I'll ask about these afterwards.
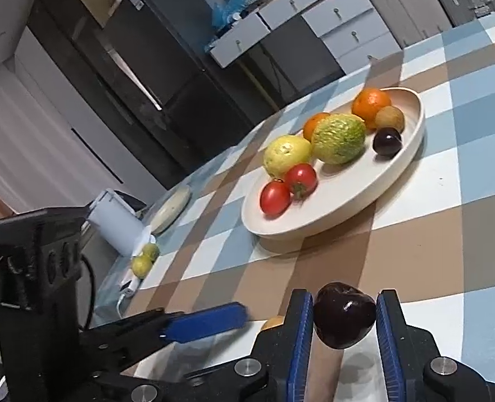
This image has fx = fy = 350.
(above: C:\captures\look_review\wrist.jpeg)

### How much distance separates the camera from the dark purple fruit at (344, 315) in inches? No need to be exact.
4

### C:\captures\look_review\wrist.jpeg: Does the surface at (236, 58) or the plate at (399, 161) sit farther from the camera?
surface at (236, 58)

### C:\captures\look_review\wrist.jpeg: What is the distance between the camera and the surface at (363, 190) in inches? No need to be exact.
9

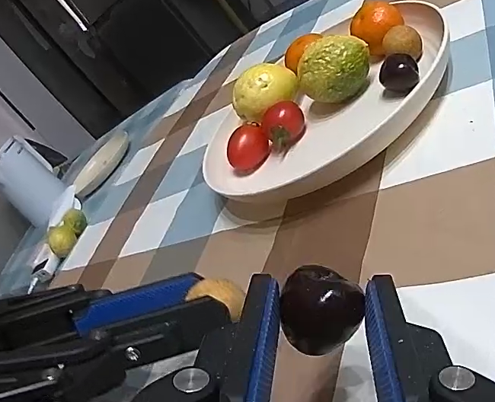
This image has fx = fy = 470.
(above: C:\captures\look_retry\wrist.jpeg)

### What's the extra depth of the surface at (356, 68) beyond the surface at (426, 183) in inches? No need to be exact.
3

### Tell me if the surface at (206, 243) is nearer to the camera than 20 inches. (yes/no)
Yes.

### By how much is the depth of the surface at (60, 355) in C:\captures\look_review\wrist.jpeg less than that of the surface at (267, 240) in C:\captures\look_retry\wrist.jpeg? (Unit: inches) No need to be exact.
5

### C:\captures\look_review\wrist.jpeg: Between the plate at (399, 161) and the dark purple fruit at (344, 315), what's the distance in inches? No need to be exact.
6

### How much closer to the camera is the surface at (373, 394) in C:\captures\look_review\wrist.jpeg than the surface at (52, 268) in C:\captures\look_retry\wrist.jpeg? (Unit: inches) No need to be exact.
27

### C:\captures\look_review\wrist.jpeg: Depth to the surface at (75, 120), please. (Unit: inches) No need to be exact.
123

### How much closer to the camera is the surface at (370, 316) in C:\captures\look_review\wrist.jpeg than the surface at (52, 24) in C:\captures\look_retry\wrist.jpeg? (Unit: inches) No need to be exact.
93

